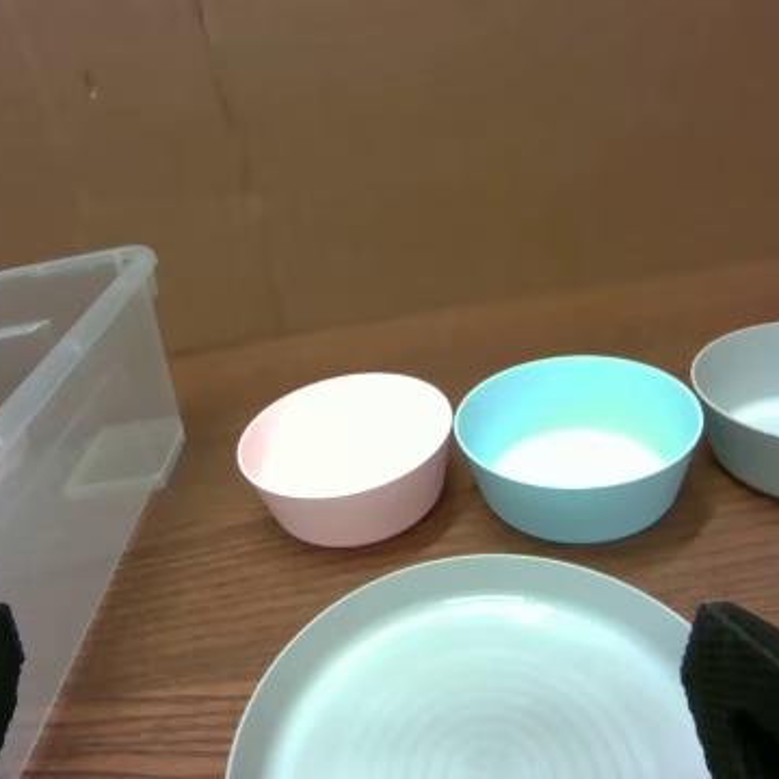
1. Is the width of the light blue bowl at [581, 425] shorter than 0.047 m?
No.
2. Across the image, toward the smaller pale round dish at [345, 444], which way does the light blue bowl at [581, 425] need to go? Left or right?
Left.
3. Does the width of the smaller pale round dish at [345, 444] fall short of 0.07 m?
No.
